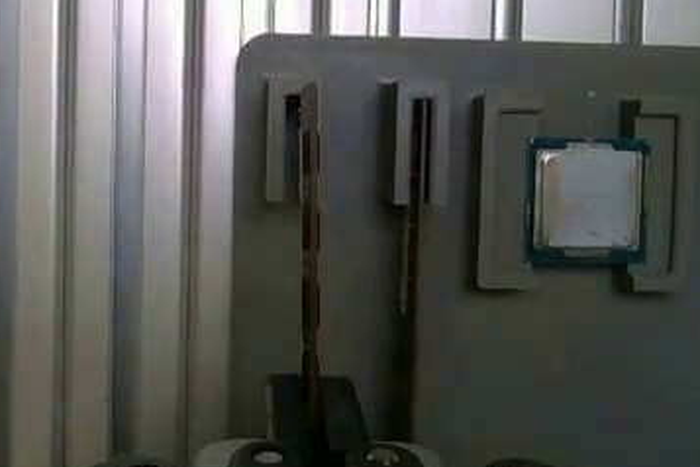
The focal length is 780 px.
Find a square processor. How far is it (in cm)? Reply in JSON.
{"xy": [585, 214], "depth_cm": 22.8}
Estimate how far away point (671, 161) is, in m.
0.230
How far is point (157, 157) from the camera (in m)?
0.244
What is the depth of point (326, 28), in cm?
24.3
